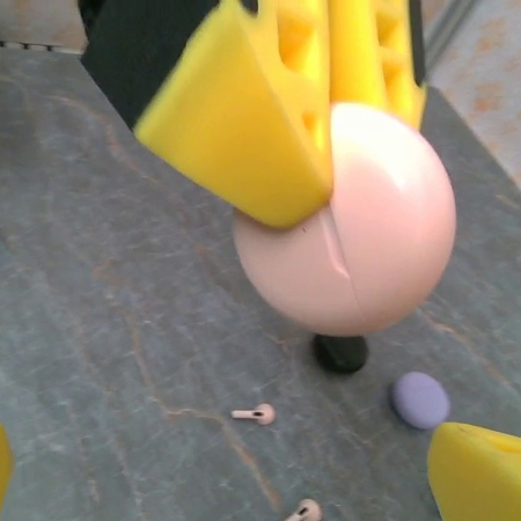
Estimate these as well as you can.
sideways + vertical offset from gripper axis to the case
Use centimetres.
Answer:
right 2.6; up 4.1
What is the depth gap between the gripper fingertips and the case, along the approach direction only, in centimetres? Digits only.
Answer:
1.1
